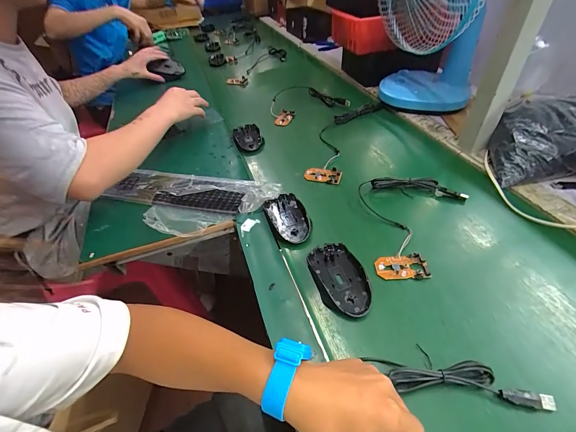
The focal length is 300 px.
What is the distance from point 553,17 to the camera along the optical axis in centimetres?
64.4

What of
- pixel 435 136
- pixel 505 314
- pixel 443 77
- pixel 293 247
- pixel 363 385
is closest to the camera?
pixel 363 385

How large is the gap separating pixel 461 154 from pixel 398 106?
24.1cm

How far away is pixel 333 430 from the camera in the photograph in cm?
22.9

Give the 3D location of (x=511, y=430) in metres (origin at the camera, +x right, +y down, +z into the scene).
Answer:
(0.209, 0.202, 0.277)

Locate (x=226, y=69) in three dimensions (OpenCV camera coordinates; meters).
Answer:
(-0.249, -0.596, 1.197)

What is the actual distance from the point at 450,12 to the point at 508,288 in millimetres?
529

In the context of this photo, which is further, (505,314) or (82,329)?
(505,314)

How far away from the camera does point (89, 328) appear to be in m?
0.288

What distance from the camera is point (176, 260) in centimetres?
54.9

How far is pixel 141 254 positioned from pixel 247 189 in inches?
7.99

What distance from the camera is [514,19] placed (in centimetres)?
43.5

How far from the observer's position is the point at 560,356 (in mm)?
317

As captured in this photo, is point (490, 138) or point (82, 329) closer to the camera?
point (82, 329)

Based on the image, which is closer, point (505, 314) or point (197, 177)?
point (505, 314)

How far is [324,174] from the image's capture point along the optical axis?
566 millimetres

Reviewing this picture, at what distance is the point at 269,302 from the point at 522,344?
294 mm

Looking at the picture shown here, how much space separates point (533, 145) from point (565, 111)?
92mm

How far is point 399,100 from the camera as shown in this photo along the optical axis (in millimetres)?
756

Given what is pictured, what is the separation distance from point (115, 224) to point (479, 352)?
56.4 cm

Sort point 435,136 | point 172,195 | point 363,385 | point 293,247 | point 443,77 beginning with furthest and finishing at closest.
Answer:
1. point 443,77
2. point 435,136
3. point 172,195
4. point 293,247
5. point 363,385

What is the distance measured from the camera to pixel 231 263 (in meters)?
0.616

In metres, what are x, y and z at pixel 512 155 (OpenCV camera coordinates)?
(0.388, -0.104, 0.510)
